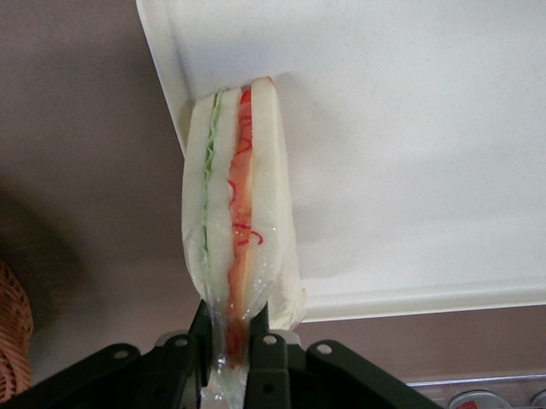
Distance of the spot at (415, 204) from the lens? Answer in cm. Tell me briefly.
About 22.6cm from the camera.
How far from the camera would you say the plastic-wrapped sandwich at (237, 231) is? Answer in cm. Answer in a sentence.
It's 14.9cm away.
how far away is the basket at (13, 336) from the camera in this shot
Answer in cm. Tell me briefly.
Maybe 25.0cm.
